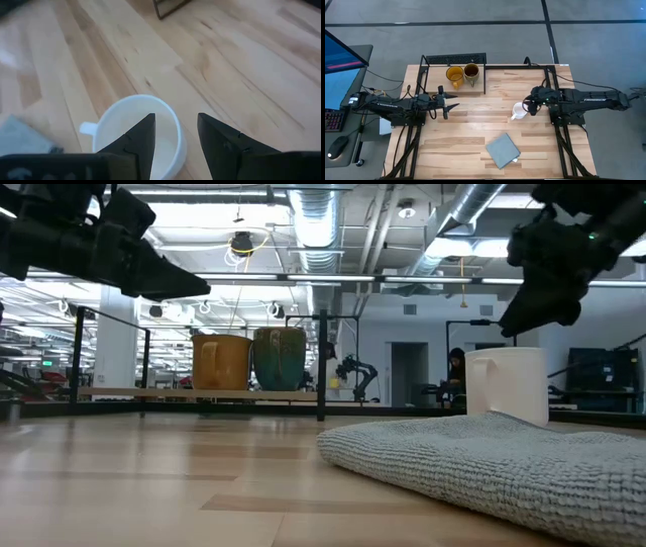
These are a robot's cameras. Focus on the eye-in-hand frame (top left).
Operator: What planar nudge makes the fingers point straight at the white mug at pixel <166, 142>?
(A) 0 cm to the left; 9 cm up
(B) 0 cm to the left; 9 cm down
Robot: B
